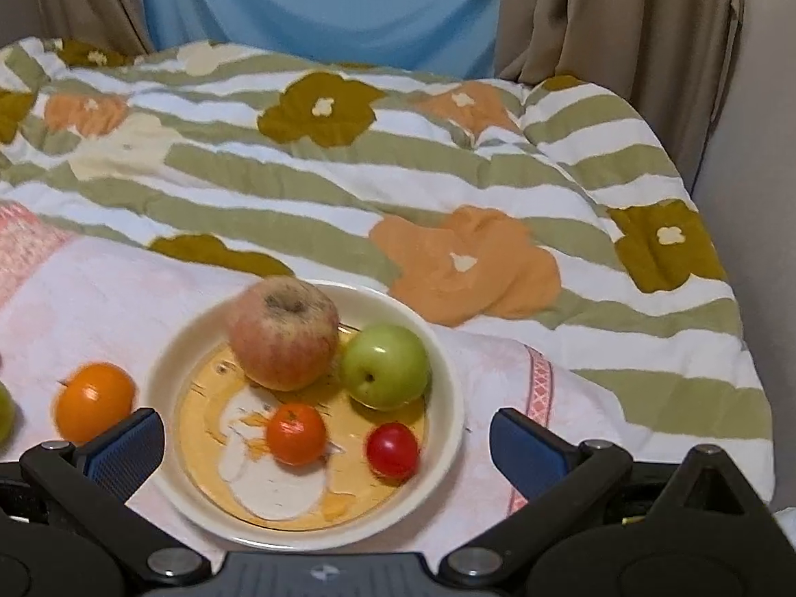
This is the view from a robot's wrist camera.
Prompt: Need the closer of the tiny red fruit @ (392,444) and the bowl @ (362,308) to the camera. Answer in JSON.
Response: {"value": "tiny red fruit"}

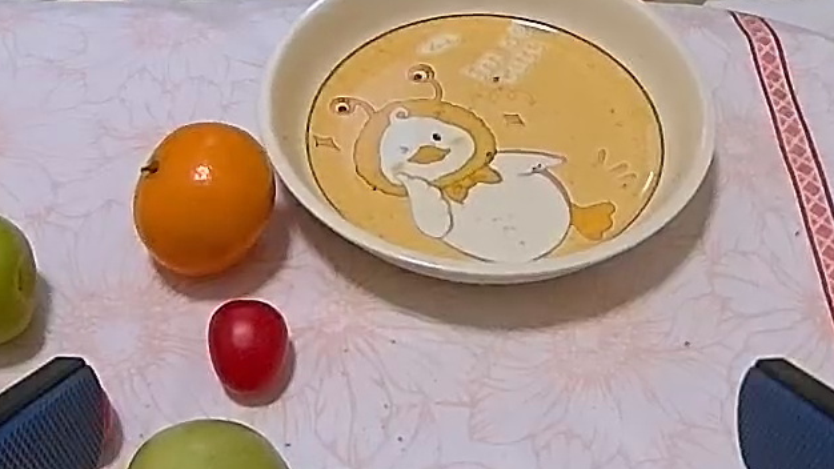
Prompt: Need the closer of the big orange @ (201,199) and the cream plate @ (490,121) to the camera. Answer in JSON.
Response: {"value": "big orange"}

